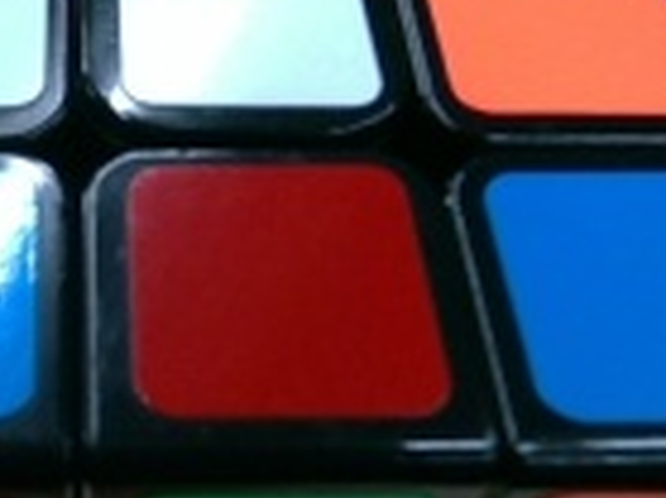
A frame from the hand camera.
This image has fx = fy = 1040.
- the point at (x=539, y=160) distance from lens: 0.07 meters
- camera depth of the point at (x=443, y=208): 0.07 meters
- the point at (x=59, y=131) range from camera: 0.07 meters
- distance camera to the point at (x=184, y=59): 0.07 meters
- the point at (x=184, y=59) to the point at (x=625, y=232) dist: 0.03 meters
